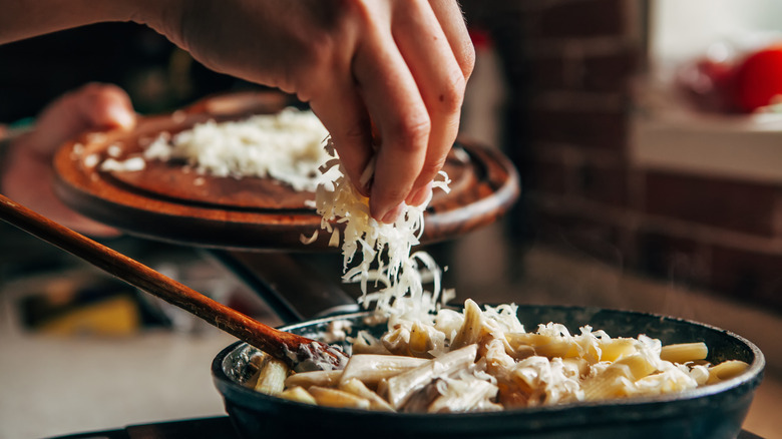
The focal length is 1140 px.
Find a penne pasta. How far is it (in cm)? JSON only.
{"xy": [378, 367], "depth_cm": 52.6}
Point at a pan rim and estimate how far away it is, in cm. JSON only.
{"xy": [556, 408], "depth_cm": 43.9}
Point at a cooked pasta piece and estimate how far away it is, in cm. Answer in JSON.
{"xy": [426, 374], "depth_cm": 50.7}
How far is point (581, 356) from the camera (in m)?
0.538
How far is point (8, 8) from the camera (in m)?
0.562
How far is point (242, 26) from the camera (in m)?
0.497
